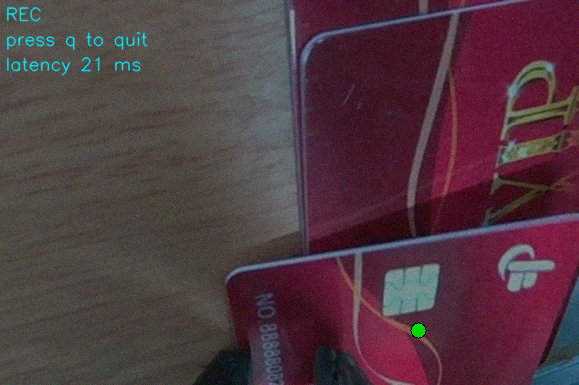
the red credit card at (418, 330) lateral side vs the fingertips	right
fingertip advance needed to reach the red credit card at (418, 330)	0.6 cm
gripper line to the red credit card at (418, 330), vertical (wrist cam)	0.6 cm up
